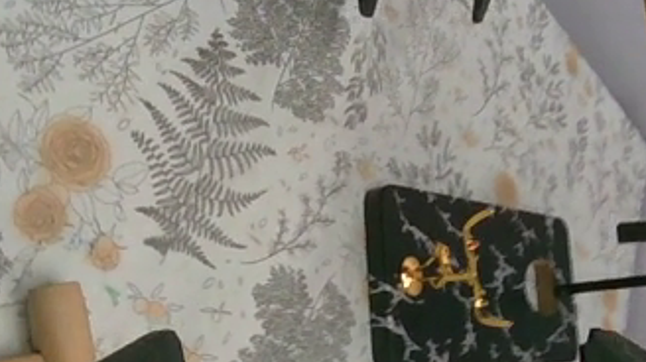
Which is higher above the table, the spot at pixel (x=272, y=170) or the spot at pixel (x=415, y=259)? The spot at pixel (x=415, y=259).
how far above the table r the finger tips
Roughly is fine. 0.30 metres.
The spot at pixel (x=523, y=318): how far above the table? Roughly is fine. 0.02 metres.
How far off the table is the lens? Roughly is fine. 0.40 metres.
